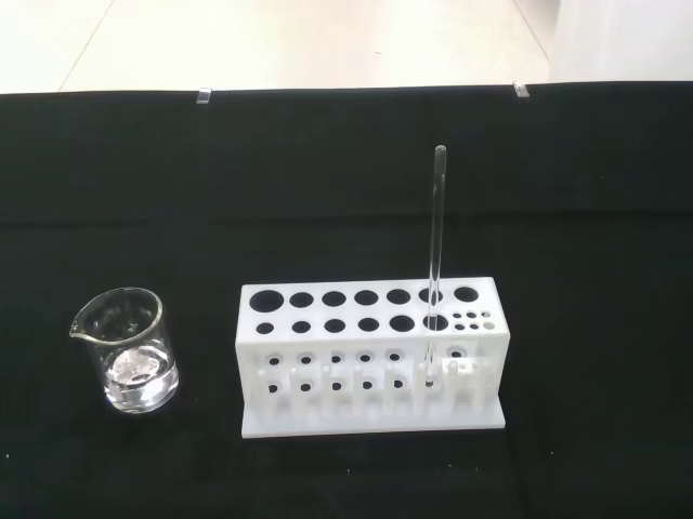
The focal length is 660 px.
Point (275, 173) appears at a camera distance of 88.7 cm.
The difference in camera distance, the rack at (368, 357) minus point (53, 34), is -230.8 cm.
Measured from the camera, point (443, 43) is 284.5 cm away.
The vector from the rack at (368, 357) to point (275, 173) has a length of 37.7 cm.
